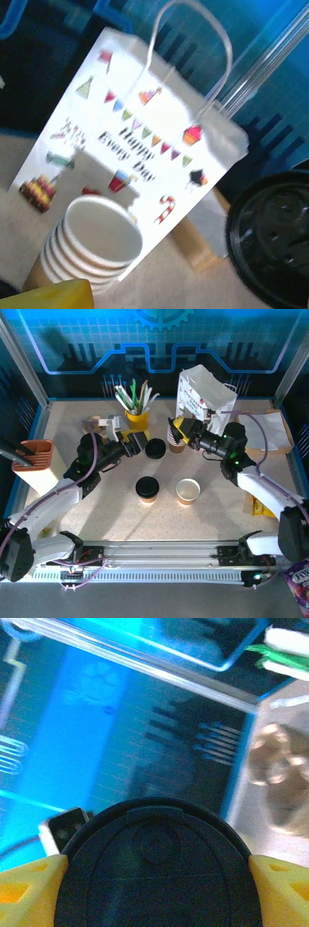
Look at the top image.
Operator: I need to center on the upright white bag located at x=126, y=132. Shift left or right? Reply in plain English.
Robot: Compared with the jaws, the upright white bag located at x=126, y=132 is off to the left.
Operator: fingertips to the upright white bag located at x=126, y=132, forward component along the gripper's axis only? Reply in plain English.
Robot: In the gripper's forward direction, the gap from the tips to the upright white bag located at x=126, y=132 measures 28.8 cm.
